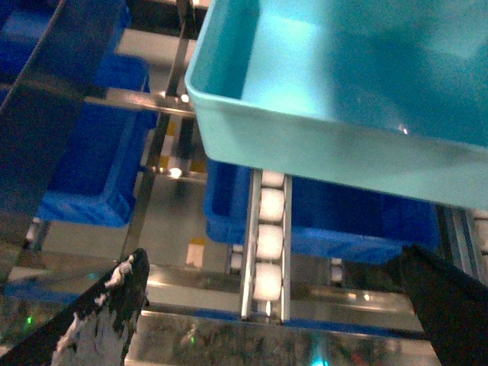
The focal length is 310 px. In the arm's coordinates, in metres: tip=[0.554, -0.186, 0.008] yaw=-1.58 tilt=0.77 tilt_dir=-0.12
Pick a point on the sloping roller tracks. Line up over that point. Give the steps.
Sloping roller tracks: at (268, 255)
Going straight down, the gripper lands at: (240, 259)
Error right in the picture ~ 0.025 m
Error up in the picture ~ 0.002 m
Picture right, in the arm's axes = (cos(yaw), sin(yaw)) = (cos(-1.58), sin(-1.58)) = (-0.009, -1.000)
Picture up, in the arm's axes = (-sin(yaw), cos(yaw)) = (1.000, -0.009)
Move = error right * picture right + error up * picture up = 0.025 * (-0.009, -1.000) + 0.002 * (1.000, -0.009) = (0.002, -0.025) m
Goal = tip + move = (0.554, -0.186) + (0.002, -0.025) = (0.556, -0.211) m
Distance to move = sqrt(0.002**2 + (-0.025)**2) = 0.025 m
Lined up to begin with (within 0.02 m)? 0.025 >= 0.02, so no
